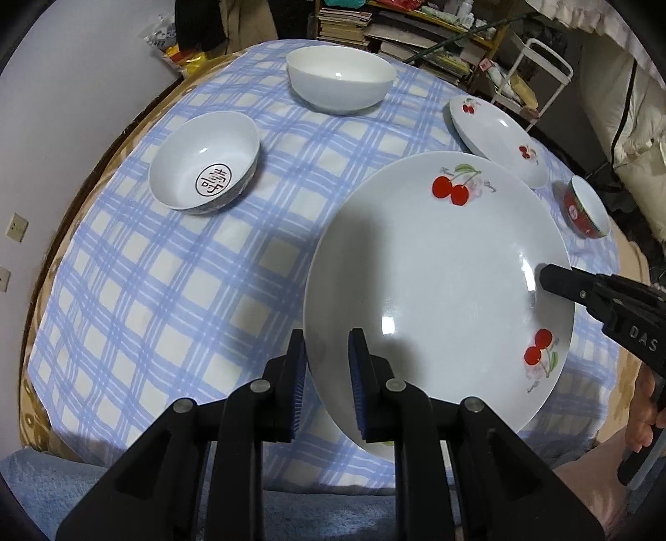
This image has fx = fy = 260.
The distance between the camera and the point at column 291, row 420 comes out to 0.068 m.
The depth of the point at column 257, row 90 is 0.284 m.
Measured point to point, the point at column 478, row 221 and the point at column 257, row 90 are 0.326 m apart.
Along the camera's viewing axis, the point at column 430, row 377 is 0.145 m out.
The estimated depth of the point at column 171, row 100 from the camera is 0.322 m.
